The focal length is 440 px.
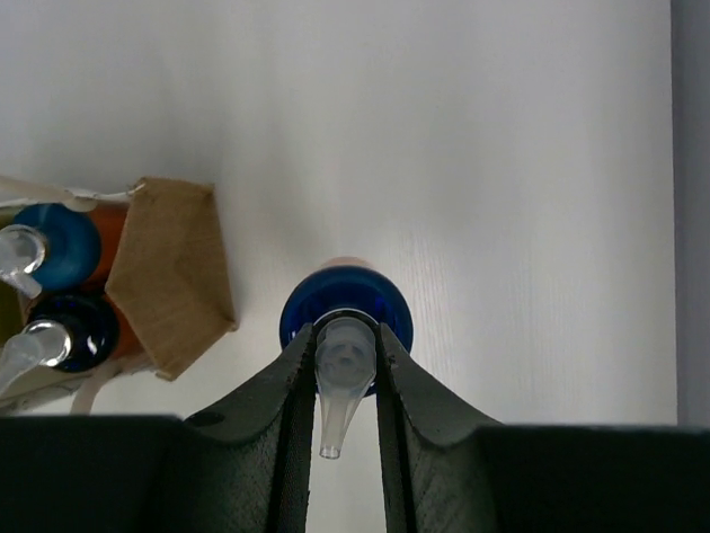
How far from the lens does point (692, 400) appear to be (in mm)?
458

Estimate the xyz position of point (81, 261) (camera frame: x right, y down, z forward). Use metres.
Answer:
(-0.171, -0.003, 0.275)

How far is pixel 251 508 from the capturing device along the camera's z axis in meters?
0.06

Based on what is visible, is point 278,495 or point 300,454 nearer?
point 278,495

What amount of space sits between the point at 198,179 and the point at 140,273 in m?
0.15

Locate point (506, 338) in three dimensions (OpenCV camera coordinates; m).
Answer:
(0.154, 0.073, 0.445)

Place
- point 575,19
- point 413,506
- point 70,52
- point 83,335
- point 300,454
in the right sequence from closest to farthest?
point 413,506
point 300,454
point 83,335
point 70,52
point 575,19

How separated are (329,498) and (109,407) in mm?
236

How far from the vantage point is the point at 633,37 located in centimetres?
42.6

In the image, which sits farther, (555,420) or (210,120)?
(555,420)

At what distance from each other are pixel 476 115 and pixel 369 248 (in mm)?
163

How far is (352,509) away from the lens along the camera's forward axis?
0.45m

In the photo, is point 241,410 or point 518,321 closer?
point 241,410

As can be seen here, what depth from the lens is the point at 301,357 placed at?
110 millimetres

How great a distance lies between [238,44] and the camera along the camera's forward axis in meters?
0.40

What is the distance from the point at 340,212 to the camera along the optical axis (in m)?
0.42

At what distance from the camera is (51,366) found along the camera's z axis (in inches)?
11.05

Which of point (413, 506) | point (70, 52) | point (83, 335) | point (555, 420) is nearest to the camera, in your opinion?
point (413, 506)

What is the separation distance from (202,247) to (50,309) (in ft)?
0.44

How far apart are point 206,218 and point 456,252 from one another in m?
0.24

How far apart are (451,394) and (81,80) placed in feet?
1.47

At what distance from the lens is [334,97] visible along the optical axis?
1.347 ft

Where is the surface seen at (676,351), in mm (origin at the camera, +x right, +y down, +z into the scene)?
(343, 90, 462)
